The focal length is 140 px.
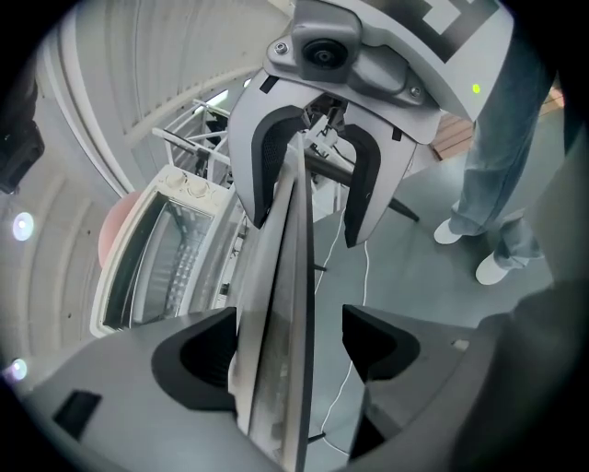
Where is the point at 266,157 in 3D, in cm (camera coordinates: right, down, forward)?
(-2.3, -6.7, 10.5)

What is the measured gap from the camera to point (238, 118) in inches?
3.32

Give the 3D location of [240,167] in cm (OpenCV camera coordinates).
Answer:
(-4.4, -5.9, 10.4)

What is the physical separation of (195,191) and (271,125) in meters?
0.295

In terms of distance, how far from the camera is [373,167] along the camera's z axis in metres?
0.093

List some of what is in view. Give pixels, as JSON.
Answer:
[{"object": "white toaster oven", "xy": [138, 241]}]

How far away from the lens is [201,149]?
2.831ft

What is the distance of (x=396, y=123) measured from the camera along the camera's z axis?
0.219ft

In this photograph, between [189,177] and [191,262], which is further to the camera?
[191,262]

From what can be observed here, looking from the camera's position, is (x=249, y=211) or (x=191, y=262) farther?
(x=191, y=262)

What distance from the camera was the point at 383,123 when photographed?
0.070m

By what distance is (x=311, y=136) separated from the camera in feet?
4.786

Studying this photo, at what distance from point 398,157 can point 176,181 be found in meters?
0.410

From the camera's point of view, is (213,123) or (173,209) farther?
(213,123)

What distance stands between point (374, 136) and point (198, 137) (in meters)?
1.397

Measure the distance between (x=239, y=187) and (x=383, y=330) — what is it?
0.131 metres

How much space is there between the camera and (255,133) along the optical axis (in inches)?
3.58

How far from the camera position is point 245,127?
8.8cm
